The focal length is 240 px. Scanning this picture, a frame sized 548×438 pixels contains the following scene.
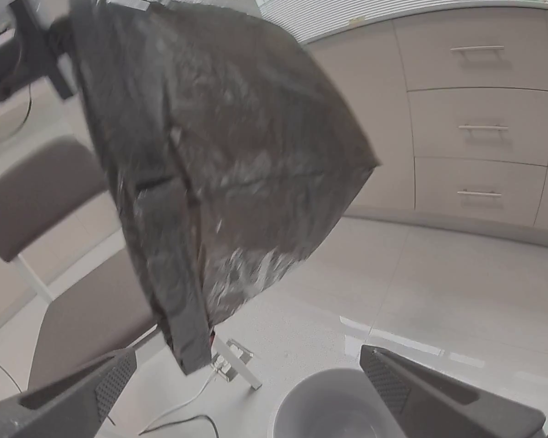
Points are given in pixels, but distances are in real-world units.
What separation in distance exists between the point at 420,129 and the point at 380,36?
311 millimetres

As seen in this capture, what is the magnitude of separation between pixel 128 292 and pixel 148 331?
4.17 inches

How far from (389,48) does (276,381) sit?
102.6cm

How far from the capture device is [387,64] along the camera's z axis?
63.4 centimetres

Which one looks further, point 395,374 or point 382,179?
point 382,179

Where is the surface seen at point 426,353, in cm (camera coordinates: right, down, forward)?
(42.4, 35.1, 53.2)

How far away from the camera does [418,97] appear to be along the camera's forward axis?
639 millimetres

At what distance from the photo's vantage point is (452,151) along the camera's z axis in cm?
66.4

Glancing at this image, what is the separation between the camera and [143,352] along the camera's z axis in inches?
12.74

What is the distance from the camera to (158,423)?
519 mm

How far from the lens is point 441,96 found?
59.5cm

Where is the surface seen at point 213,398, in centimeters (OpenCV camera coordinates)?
(-16.5, 53.1, 57.3)

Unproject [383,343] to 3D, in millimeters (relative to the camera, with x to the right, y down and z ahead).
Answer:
(321, 347, 601)

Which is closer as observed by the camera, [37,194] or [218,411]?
[37,194]

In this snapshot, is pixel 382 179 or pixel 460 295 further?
pixel 382 179

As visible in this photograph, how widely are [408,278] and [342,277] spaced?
0.236 metres

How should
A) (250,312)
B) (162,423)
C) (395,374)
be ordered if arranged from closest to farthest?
(395,374), (162,423), (250,312)

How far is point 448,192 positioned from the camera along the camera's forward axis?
74.5 centimetres

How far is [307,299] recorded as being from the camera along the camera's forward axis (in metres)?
0.823

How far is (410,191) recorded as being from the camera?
0.840m

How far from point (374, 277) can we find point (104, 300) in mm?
820

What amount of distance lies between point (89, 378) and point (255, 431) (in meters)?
0.657

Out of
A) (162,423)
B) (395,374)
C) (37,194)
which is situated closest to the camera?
(395,374)
